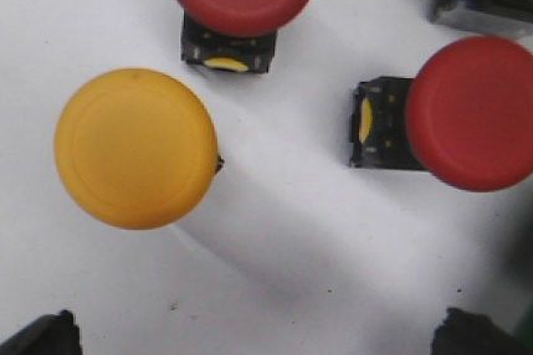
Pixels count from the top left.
gripper aperture needed for the yellow button at (136,139)?
Best guess: 1.5 inches.
Let me know the depth of the yellow button at (136,139).
5.6 inches.
